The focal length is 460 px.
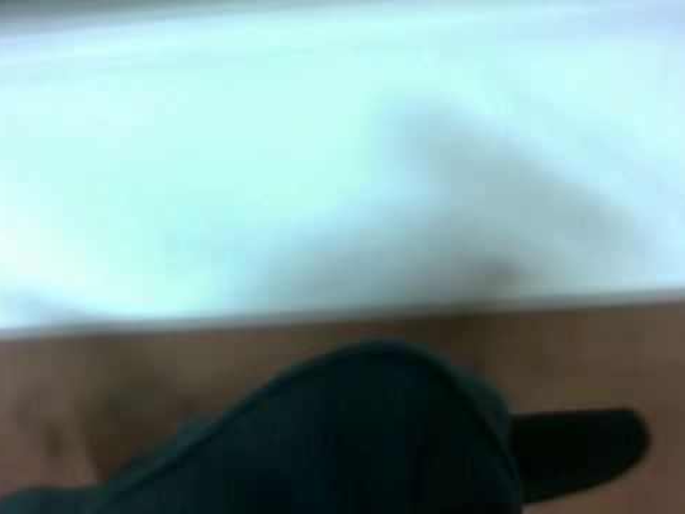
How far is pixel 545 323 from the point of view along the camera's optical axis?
0.557 meters

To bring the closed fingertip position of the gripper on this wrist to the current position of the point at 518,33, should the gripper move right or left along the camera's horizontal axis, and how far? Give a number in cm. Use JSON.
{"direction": "right", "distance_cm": 10.7}

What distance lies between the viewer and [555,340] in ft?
1.779

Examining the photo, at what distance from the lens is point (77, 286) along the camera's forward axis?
1.698 ft

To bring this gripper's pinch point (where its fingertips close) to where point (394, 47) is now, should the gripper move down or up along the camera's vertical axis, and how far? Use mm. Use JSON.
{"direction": "up", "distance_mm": 172}

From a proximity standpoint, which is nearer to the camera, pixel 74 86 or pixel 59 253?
pixel 74 86

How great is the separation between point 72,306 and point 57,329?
7.0 cm

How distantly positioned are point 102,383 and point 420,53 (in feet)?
1.761

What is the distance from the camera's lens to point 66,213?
428mm

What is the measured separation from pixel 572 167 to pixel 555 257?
0.123m

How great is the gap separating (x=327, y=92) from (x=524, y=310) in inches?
14.65

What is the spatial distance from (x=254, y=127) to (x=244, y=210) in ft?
0.294

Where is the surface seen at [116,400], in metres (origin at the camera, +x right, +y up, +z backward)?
(-0.270, -0.172, -0.576)

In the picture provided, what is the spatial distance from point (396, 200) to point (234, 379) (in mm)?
303

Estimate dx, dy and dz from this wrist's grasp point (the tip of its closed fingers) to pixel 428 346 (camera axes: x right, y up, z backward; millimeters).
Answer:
(99, -75, -466)

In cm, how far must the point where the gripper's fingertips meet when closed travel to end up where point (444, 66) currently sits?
27.7

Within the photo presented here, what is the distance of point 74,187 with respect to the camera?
0.405 meters

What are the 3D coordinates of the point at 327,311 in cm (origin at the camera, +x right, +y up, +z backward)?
(-1.6, -6.5, -55.4)

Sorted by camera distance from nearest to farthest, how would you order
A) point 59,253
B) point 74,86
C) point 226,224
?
point 74,86, point 226,224, point 59,253

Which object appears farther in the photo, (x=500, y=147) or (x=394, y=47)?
(x=500, y=147)

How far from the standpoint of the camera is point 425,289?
0.514 m

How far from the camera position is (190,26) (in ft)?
0.975

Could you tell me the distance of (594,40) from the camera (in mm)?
290

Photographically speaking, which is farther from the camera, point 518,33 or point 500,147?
point 500,147

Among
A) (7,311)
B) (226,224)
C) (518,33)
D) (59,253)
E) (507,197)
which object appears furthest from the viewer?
(7,311)

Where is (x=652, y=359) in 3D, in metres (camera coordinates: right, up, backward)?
(0.362, -0.119, -0.510)

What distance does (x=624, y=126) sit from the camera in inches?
13.39
